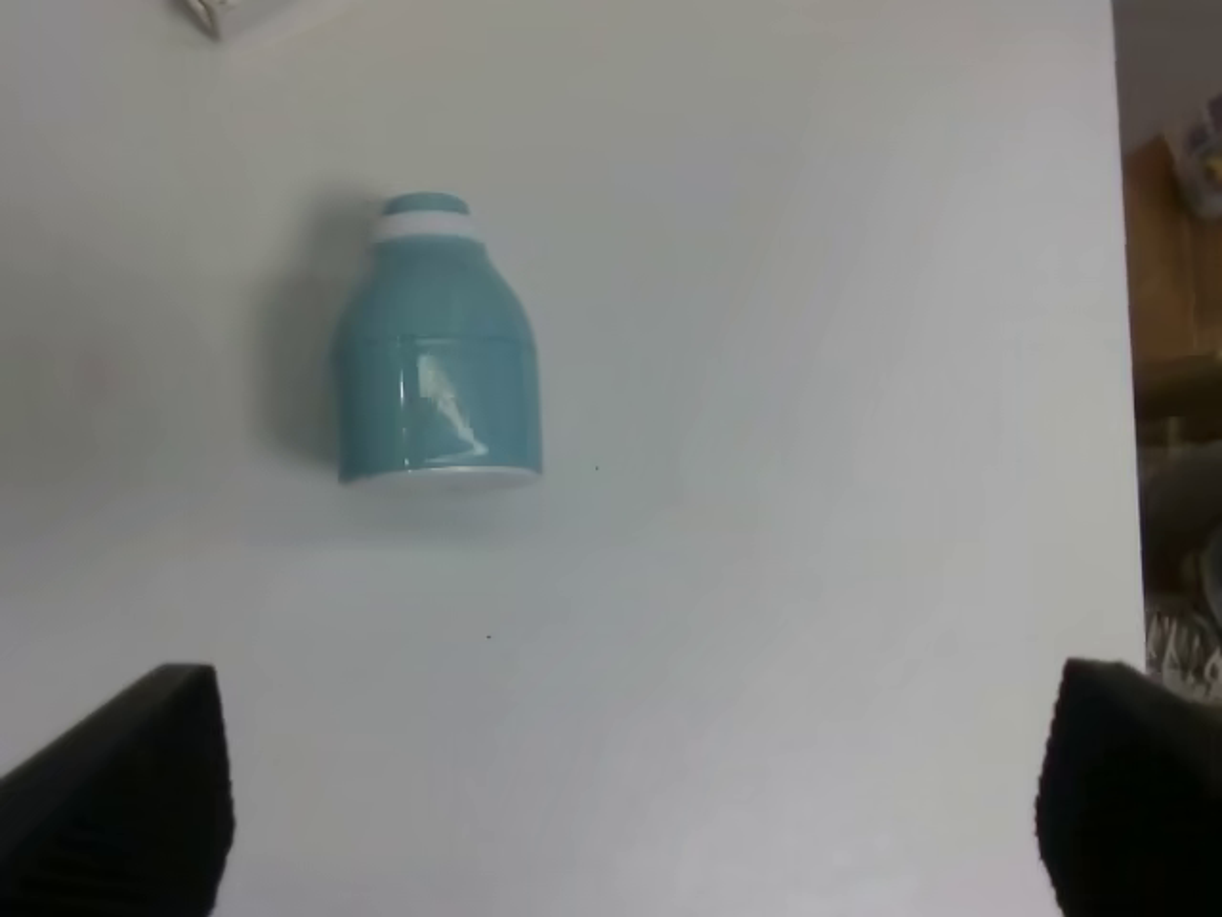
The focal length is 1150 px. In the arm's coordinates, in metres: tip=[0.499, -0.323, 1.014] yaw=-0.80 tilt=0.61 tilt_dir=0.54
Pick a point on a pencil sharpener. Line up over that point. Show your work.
Pencil sharpener: pixel (438, 350)
Spot straight below the gripper: (492, 720)
Error right in the picture: about -0.021 m
Error up in the picture: about 0.102 m
Picture right, in the arm's axes = (cos(yaw), sin(yaw)) = (cos(-0.80), sin(-0.80)) = (0.697, -0.717)
Picture up, in the arm's axes = (-sin(yaw), cos(yaw)) = (0.717, 0.697)
Move = error right * picture right + error up * picture up = -0.021 * (0.697, -0.717) + 0.102 * (0.717, 0.697) = (0.058, 0.086) m
Target = tip + move = (0.499, -0.323) + (0.058, 0.086) = (0.557, -0.237) m
Length of the move = sqrt(0.058^2 + 0.086^2) = 0.104 m
Lined up already (within 0.02 m)? 0.104 >= 0.02, so no
